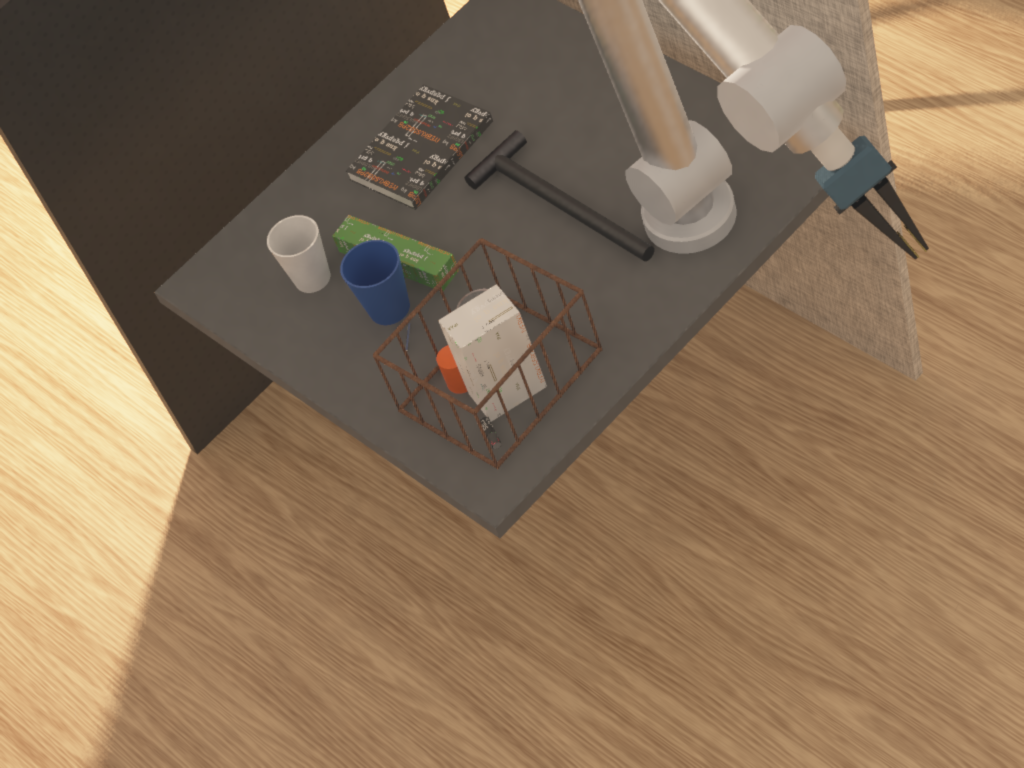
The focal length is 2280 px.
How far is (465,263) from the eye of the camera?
3.37 metres

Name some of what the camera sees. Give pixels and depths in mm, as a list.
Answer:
- box (410,251): 3358 mm
- battery (490,433): 3160 mm

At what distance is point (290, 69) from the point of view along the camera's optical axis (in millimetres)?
3782

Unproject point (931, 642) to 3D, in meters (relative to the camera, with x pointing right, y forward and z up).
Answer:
(0.648, 3.519, -0.400)

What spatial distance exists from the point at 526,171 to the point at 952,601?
3.102 feet

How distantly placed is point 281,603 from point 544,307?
88.7 centimetres

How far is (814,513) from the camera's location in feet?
12.15

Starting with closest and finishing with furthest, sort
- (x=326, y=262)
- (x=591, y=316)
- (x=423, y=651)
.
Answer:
(x=591, y=316) → (x=326, y=262) → (x=423, y=651)

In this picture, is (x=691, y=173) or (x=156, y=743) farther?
(x=156, y=743)

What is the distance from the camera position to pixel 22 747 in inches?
149.25

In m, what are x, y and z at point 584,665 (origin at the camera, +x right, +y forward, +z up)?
(0.116, 3.637, -0.450)

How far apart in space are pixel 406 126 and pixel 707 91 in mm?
469

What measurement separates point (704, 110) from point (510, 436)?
631 mm

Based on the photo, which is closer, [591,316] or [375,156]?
[591,316]

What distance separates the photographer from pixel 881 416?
3785 mm

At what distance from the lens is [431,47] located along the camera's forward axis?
144.01 inches

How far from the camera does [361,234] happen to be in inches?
133.87

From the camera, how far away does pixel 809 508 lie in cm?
371.2
